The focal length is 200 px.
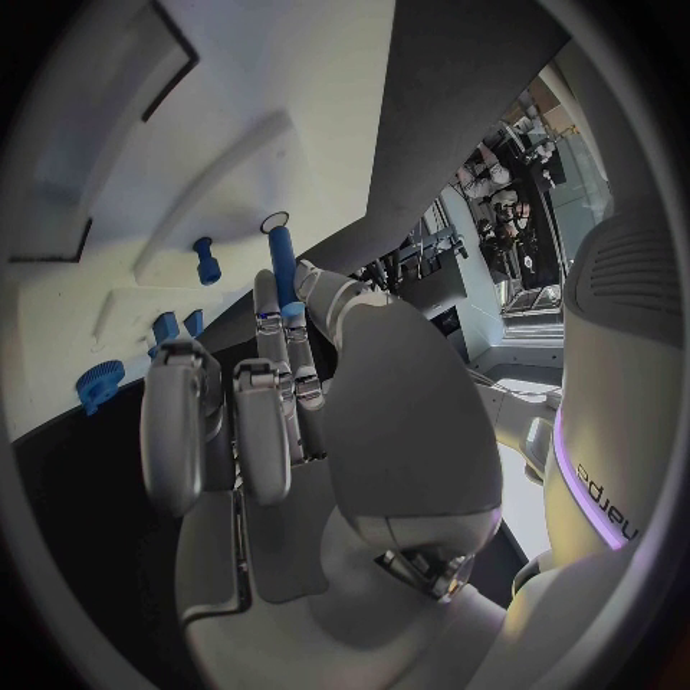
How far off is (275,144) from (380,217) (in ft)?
0.76

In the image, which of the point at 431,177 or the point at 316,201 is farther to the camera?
the point at 431,177

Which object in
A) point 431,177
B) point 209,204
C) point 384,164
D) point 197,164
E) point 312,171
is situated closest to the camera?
point 197,164

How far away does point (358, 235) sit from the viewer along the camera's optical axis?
29.2cm

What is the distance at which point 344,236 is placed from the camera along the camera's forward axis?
0.27 metres

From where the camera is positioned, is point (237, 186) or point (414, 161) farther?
point (414, 161)

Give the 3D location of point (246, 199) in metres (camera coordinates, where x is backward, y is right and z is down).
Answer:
(-0.088, -0.051, -0.063)

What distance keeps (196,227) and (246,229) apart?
37 mm

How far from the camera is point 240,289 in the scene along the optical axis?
19.9 cm

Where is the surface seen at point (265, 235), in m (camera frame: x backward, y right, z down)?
(-0.133, -0.057, -0.066)

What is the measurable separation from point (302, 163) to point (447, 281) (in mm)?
1505

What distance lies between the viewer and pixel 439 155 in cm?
15.3

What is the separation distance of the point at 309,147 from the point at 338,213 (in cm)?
9.8

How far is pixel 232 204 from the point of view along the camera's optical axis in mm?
84

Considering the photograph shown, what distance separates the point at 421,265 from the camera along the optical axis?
1.34 metres

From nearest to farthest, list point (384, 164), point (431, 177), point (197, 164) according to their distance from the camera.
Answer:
1. point (197, 164)
2. point (384, 164)
3. point (431, 177)

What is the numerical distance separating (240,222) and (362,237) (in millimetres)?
254

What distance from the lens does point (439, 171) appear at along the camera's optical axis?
0.621 ft

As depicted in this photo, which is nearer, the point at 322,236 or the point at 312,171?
the point at 312,171

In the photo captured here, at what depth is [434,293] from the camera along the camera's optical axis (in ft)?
4.35

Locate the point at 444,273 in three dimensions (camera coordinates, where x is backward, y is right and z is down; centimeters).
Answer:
(-130.0, 79.6, -42.1)

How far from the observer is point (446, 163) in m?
0.17

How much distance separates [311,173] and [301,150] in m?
0.02
